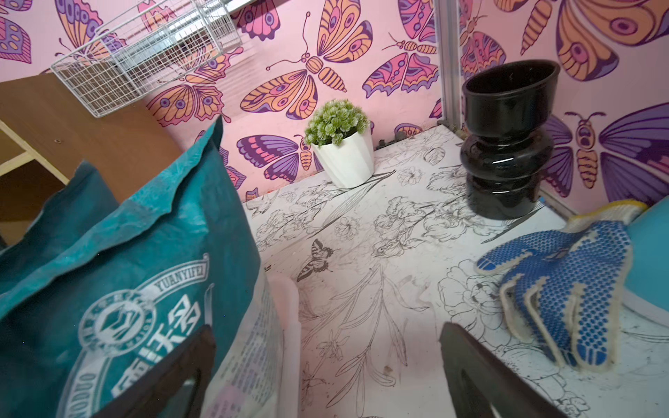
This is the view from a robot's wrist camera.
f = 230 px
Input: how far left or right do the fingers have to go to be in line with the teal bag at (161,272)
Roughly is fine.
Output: left 77 millimeters
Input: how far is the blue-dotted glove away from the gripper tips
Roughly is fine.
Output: roughly 253 millimeters
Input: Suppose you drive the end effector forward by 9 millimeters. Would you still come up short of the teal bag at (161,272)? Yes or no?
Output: yes
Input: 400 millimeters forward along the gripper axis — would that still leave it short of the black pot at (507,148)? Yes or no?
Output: no
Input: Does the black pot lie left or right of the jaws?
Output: right
